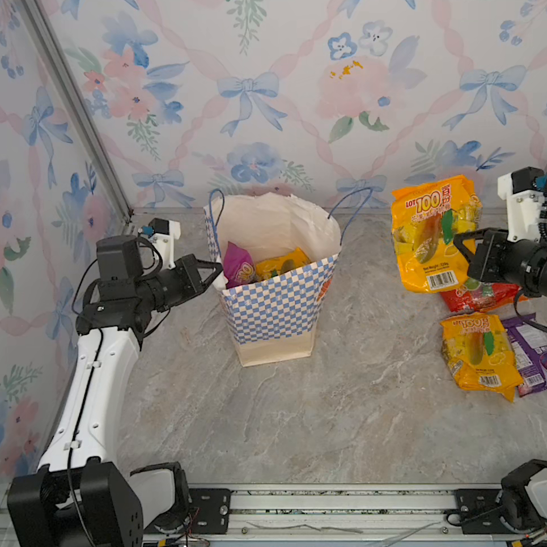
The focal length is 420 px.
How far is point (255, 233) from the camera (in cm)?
99.2
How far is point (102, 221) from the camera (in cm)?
115.4
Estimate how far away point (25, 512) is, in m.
0.385
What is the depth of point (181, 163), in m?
1.144
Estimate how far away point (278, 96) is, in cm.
100.2
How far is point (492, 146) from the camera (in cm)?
111.5
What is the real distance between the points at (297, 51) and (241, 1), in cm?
15.1
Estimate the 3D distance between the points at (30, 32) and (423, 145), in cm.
91.1
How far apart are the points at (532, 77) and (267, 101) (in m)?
0.609
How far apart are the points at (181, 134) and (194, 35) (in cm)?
25.1
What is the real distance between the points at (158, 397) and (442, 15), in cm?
98.7
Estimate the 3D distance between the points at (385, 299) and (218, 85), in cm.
64.6
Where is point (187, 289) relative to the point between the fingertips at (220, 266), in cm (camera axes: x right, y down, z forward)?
-3.4, 3.5, -9.5
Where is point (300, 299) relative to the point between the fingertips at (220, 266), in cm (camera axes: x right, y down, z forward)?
14.8, 6.4, 2.4
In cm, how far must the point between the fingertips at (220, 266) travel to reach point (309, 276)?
16.6
